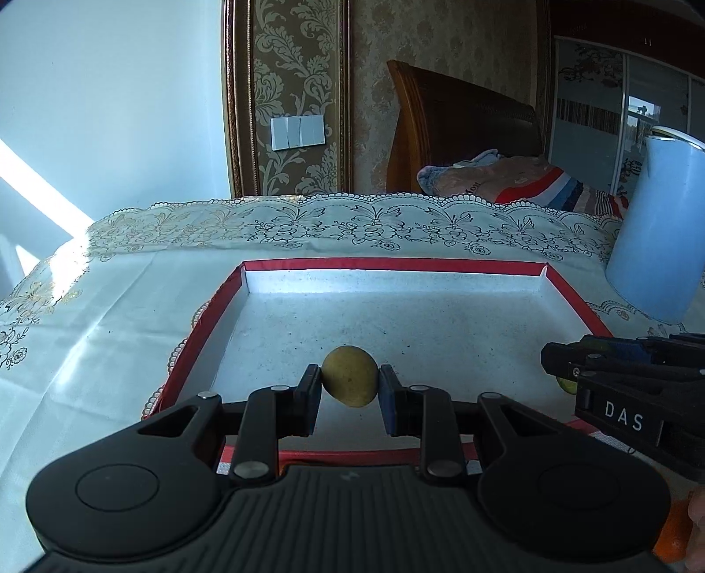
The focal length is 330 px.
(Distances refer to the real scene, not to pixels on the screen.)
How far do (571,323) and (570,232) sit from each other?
325mm

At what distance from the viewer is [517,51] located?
64.36 inches

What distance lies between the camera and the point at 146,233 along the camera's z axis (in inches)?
18.42

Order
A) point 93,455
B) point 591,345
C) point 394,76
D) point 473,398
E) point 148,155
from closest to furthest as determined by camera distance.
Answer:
point 93,455
point 591,345
point 473,398
point 148,155
point 394,76

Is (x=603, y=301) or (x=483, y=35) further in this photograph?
(x=483, y=35)

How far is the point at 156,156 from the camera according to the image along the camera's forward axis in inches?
25.83

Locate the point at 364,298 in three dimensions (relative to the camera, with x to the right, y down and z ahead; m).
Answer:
(0.014, 0.004, 0.308)

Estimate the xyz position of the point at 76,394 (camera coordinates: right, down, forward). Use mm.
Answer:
(-224, 82, 192)

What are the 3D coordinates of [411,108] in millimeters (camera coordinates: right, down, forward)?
(220, -655, 1024)

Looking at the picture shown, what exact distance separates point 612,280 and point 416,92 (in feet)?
3.255

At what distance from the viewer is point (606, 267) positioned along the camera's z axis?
1.207ft

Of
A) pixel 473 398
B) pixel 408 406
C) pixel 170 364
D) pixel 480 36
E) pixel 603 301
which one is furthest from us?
pixel 480 36

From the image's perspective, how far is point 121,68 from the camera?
1.596ft

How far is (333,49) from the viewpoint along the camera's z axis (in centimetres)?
78.2

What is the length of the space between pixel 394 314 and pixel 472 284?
0.304 ft

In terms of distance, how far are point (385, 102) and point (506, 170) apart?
2.014ft

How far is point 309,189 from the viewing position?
3.118 ft

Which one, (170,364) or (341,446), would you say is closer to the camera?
(341,446)

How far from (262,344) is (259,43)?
2.566ft

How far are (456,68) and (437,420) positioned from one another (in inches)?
67.49

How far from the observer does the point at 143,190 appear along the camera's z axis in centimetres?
67.8

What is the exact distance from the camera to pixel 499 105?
153.5 centimetres

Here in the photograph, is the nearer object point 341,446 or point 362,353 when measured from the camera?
point 362,353
